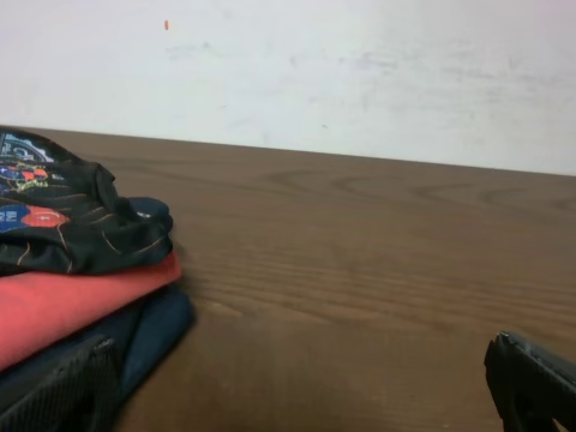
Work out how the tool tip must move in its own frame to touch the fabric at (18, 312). 5.4 inches to the left / 2.0 inches down / 3.0 inches forward
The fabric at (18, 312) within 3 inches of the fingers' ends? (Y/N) N
